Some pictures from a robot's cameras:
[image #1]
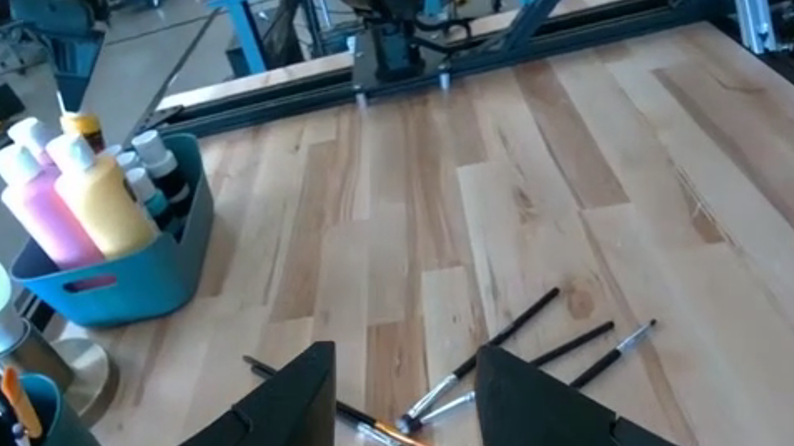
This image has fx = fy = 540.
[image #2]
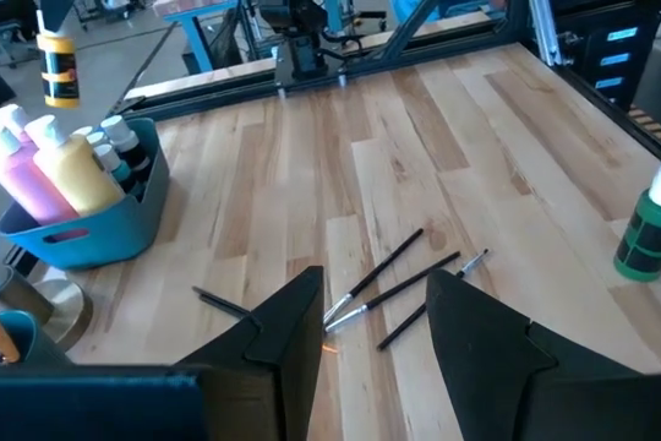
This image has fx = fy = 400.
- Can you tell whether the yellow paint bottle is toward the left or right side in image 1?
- Left.
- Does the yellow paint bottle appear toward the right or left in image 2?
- Left.
